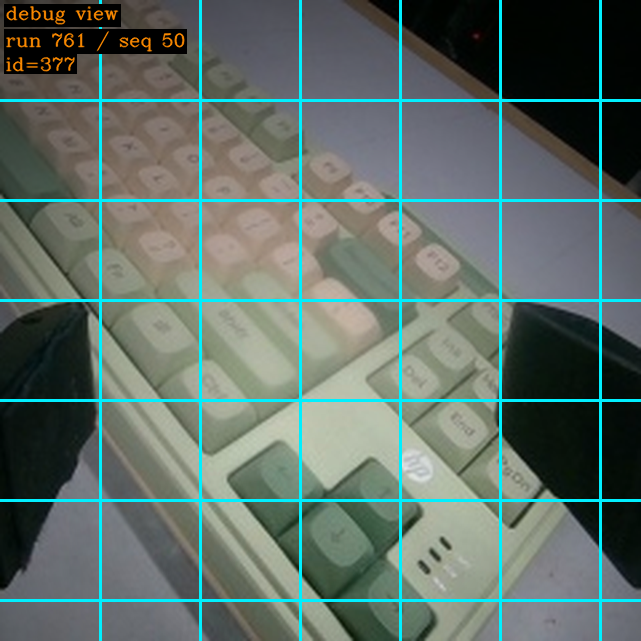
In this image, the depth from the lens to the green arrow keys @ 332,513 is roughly 141 mm.
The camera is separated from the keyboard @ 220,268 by 185 mm.
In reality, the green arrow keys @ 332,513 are 17 mm wide.
